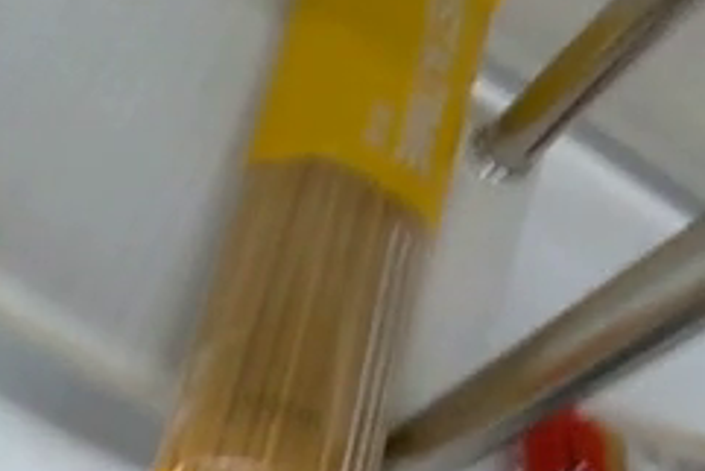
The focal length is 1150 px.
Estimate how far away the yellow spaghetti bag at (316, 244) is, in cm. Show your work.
Real size ≈ 7.1 cm
Opposite edges: (228, 217), (421, 277)
Size in the image = √((421 - 228)² + (277 - 217)²) = 202 px
Distance = focal length × real size / size in the image = 1150 × 7.1 / 202 = 40.4 cm
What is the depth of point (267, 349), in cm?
36.7
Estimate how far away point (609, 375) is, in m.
0.304
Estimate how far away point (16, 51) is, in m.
0.408
